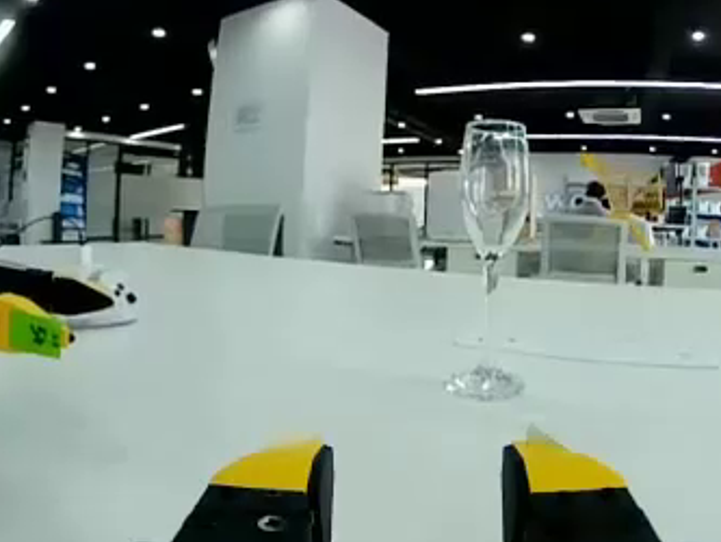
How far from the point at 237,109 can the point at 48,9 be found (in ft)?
8.475

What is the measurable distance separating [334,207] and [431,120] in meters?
2.510

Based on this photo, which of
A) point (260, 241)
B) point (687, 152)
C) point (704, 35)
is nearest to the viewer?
point (260, 241)

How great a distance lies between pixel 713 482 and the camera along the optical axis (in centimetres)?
18.5

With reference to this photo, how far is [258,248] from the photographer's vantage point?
6.226ft

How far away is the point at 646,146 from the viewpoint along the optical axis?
429.5cm

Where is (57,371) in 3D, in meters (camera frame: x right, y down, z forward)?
(-0.265, 0.095, 0.330)

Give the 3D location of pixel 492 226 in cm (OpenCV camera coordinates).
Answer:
(10.2, -3.3, 34.2)

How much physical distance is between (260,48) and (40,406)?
2667 millimetres

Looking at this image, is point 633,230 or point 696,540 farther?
point 633,230

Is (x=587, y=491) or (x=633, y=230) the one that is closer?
(x=587, y=491)

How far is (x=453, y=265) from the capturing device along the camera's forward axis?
223.2 cm

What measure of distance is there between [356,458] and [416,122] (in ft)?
14.517

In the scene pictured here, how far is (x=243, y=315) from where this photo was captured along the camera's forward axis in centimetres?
60.8

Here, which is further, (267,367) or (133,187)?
(133,187)

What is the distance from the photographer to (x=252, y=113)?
251.7cm

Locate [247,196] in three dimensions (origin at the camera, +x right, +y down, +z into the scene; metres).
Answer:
(-0.647, -0.412, 2.534)

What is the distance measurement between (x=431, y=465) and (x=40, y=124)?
6652 mm

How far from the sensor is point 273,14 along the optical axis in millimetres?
2424

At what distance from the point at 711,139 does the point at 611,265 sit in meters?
3.818

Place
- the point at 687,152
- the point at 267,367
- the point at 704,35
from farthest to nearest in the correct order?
1. the point at 687,152
2. the point at 704,35
3. the point at 267,367

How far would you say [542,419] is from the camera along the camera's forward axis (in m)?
0.306

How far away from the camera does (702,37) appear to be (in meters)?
2.781
